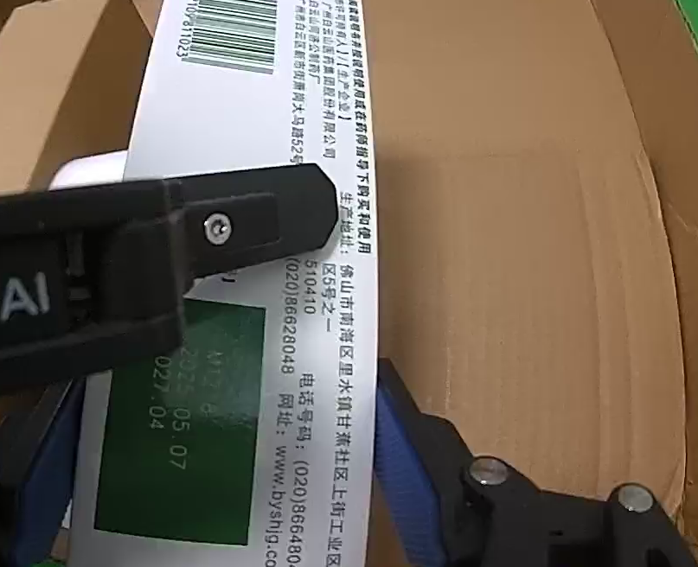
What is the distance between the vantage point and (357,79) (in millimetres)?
138

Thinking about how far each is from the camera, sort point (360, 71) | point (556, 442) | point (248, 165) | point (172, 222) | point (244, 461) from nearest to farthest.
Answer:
1. point (172, 222)
2. point (244, 461)
3. point (248, 165)
4. point (360, 71)
5. point (556, 442)

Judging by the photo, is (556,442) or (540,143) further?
(540,143)

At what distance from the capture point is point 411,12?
272 millimetres

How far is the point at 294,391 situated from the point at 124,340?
52 millimetres

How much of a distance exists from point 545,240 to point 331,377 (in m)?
0.14

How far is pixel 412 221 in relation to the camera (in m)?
0.22

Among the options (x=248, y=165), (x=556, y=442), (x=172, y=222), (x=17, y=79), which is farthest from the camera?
(x=17, y=79)

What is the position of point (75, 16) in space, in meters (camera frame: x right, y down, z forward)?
(-0.141, -0.142, 0.228)

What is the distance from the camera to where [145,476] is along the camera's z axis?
0.09 meters

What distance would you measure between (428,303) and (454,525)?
0.14 m

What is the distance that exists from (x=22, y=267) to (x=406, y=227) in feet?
0.61

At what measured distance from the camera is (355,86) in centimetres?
13.7

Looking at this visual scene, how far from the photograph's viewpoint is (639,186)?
21.3cm

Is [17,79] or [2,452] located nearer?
[2,452]

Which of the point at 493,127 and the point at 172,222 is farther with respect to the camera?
the point at 493,127

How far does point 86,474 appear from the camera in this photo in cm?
8.7

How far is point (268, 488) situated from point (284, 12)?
12.5 centimetres

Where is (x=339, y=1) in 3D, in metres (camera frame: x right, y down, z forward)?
(0.000, -0.086, 0.147)

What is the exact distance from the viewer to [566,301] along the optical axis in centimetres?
20.1

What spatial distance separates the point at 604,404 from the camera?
18.4 cm

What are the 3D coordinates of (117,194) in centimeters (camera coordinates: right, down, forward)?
(-2.7, -1.0, 5.7)
